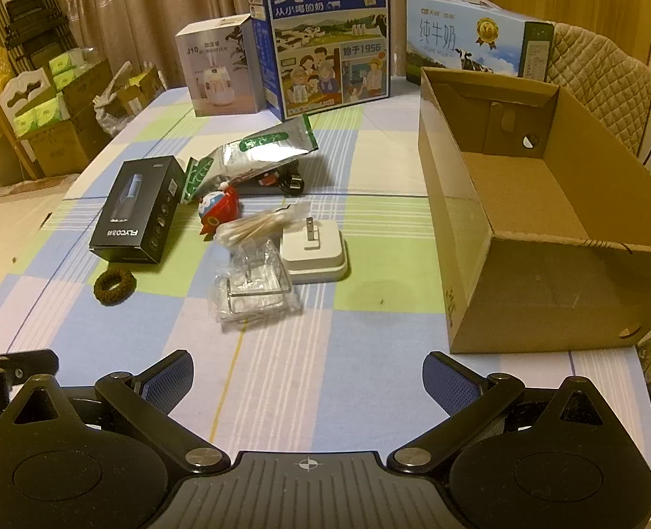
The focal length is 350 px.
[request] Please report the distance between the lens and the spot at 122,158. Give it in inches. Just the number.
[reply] 21.9
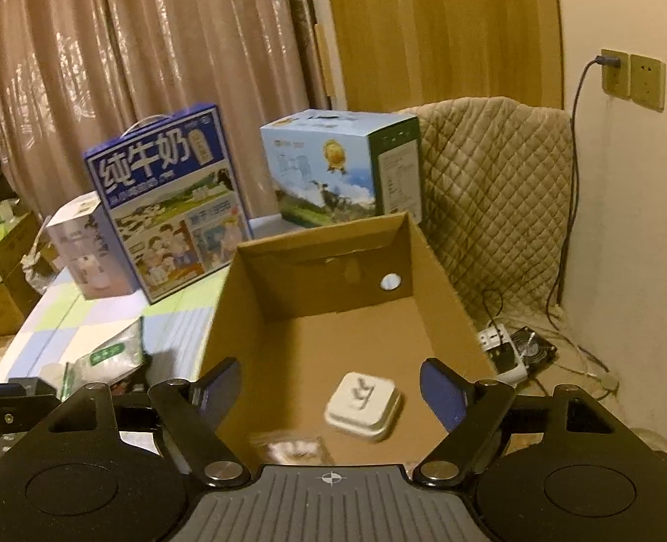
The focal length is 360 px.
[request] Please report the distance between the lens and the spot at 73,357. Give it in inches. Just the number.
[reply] 19.6
